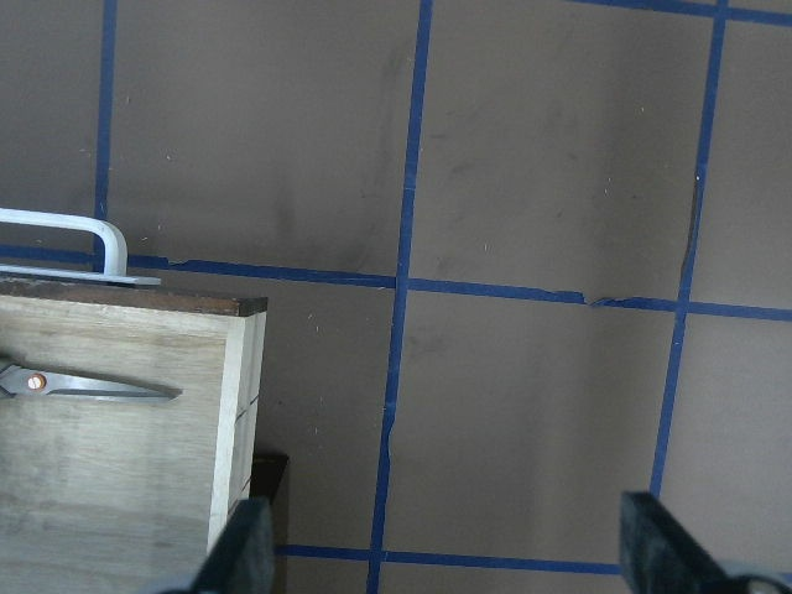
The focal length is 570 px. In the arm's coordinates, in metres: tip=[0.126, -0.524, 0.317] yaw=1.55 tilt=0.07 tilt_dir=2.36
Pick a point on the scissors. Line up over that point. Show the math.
Scissors: pixel (20, 380)
Spot straight below the gripper: (398, 348)
Gap right in the picture ≈ -0.232 m
Gap up in the picture ≈ 0.003 m
Picture right, in the arm's axes = (cos(yaw), sin(yaw)) = (cos(1.55), sin(1.55)) = (0.021, 1.000)
Picture up, in the arm's axes = (-sin(yaw), cos(yaw)) = (-1.000, 0.021)
Move = gap right × picture right + gap up × picture up = -0.232 × (0.021, 1.000) + 0.003 × (-1.000, 0.021) = (-0.008, -0.232) m
New position = tip + move = (0.126, -0.524) + (-0.008, -0.232) = (0.118, -0.756) m
Length of the move = √((-0.008)² + (-0.232)²) = 0.232 m
Already lined up (within 0.02 m)? 0.232 ≥ 0.02, so no
